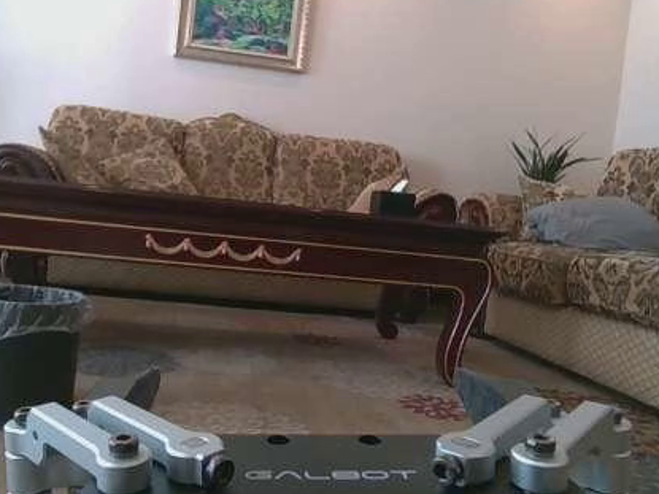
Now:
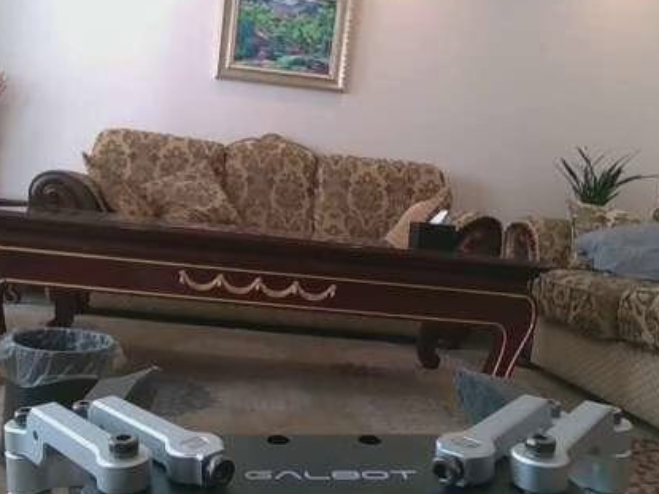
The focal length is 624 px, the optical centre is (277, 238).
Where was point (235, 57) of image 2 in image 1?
[194, 36]
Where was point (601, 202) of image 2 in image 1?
[549, 180]
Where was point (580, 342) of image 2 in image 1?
[531, 309]
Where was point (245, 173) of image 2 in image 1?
[204, 152]
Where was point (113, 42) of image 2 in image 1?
[69, 17]
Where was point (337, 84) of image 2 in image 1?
[295, 65]
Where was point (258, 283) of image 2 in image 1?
[224, 247]
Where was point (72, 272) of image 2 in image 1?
[35, 235]
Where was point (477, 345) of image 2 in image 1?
[433, 319]
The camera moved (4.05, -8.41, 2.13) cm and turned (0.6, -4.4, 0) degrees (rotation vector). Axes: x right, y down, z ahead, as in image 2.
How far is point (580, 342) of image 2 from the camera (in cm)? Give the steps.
Same point in image 1: (531, 309)
Lens distortion: small
Without the rotation = (531, 309) rotated by (-0.6, 4.4, 0) degrees = (589, 318)
Disparity in y = 318 - 342 = -24 px
Pixels from centre = 318 - 238 = 80 px
Depth = (focal length * move down - pixels from centre * move ahead) / disparity = (624 * (-8.41) - 80 * 2.13) / (-24) = (-5247.84 - 170.4) / (-24) = -5418.24 / (-24) = 225.8 cm
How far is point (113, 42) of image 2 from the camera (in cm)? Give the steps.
Same point in image 1: (69, 17)
Lens distortion: small
Without the rotation = (69, 17) rotated by (-0.6, 4.4, 0) degrees = (122, 29)
Disparity in y = 29 - 42 = -13 px
Pixels from centre = 29 - 238 = -209 px
Depth = (focal length * move down - pixels from centre * move ahead) / disparity = (624 * (-8.41) - (-209) * 2.13) / (-13) = (-5247.84 - (-445.17)) / (-13) = -4802.67 / (-13) = 369.4 cm
